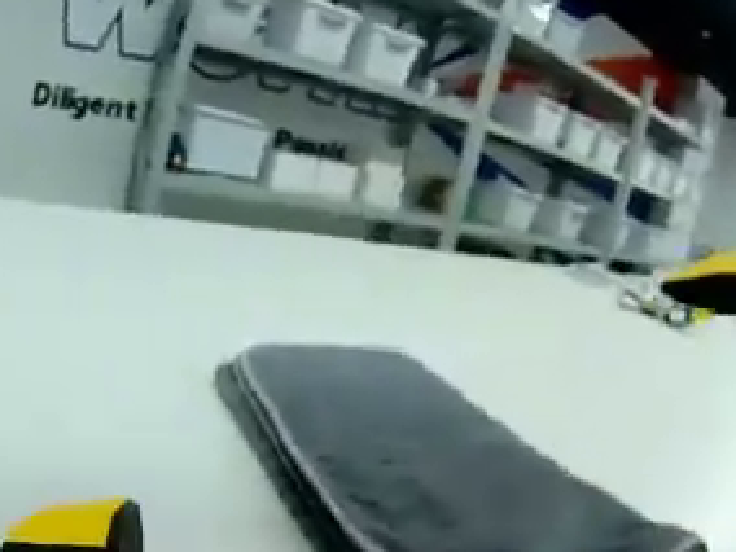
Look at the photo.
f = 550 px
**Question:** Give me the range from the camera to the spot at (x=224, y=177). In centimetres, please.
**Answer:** 233.1 cm from the camera.

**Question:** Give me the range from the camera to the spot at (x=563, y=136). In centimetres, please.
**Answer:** 318.8 cm from the camera.

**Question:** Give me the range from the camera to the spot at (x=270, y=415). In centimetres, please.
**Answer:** 34.7 cm from the camera.

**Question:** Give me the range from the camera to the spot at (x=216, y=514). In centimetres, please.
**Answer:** 26.8 cm from the camera.

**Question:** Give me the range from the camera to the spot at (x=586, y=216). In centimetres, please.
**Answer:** 379.4 cm from the camera.

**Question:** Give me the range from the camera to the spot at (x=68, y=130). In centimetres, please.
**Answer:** 224.1 cm from the camera.

